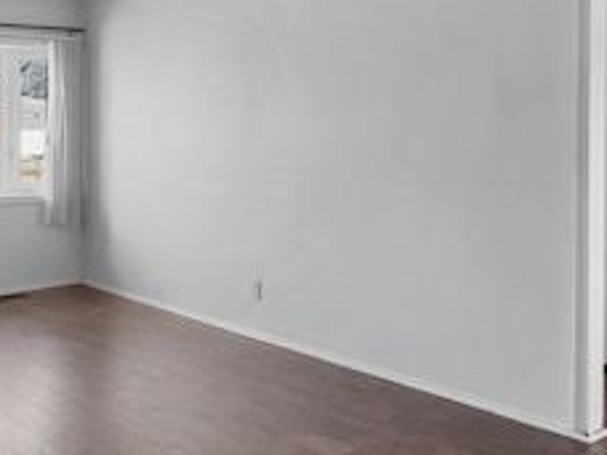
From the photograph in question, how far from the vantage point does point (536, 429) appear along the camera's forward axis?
3.90 m

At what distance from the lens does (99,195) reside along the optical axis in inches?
259

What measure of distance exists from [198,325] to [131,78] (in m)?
2.02

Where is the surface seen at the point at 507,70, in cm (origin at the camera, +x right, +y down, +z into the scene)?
(91, -73, 396)

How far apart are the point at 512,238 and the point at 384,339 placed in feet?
3.10

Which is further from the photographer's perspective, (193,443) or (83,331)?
(83,331)

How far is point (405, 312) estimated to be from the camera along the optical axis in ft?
14.6

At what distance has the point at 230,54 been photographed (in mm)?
5315

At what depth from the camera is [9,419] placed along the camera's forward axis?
11.9 ft

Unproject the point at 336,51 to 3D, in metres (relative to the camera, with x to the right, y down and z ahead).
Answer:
(0.16, -1.00, 4.67)

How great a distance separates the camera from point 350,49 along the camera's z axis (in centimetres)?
460

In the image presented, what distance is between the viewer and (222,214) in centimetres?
550

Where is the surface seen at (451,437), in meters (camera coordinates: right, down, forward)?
(0.61, 0.91, 3.75)

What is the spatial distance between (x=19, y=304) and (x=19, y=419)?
245cm

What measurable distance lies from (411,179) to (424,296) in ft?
1.98

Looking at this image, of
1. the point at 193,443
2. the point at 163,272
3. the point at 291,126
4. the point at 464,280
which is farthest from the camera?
the point at 163,272

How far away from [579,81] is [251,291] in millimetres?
2437

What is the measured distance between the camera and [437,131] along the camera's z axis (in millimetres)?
4238

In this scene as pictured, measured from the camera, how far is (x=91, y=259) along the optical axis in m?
6.73

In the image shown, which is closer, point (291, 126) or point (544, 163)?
point (544, 163)

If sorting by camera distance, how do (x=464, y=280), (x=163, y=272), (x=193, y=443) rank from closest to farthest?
(x=193, y=443)
(x=464, y=280)
(x=163, y=272)

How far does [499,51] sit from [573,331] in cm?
130

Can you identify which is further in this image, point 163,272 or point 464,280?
point 163,272
